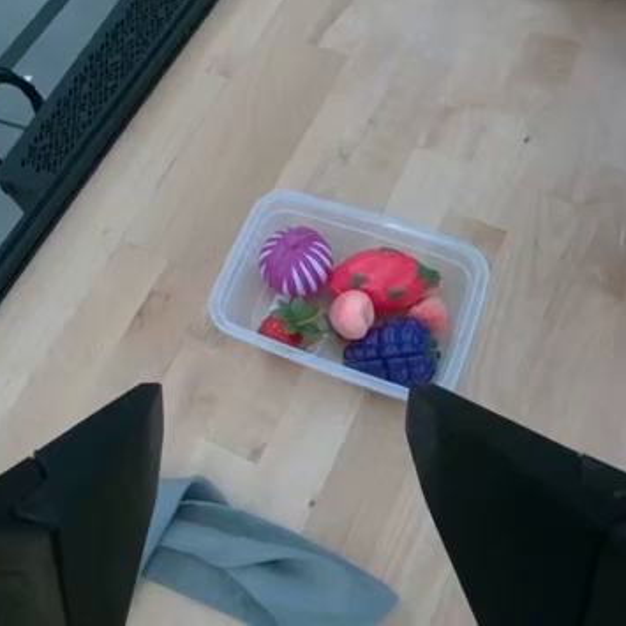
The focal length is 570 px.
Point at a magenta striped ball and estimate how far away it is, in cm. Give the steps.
Position in the image: (297, 263)
Edge pixels: (260, 260), (332, 260)
Apparent size = 332 - 260 = 72 px
Real size: about 5.3 cm
Depth = focal length * real size / apparent size = 570 * 5.3 / 72 = 42.0 cm
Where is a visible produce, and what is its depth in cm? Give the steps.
Position in the image: (380, 272)
Edge pixels: (341, 263), (424, 296)
Apparent size = sqrt((424 - 341)^2 + (296 - 263)^2) = 89 px
Real size: about 6.2 cm
Depth = focal length * real size / apparent size = 570 * 6.2 / 89 = 39.7 cm
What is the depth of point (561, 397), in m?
0.394
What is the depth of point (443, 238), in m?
0.395
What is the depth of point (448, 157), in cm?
48.3
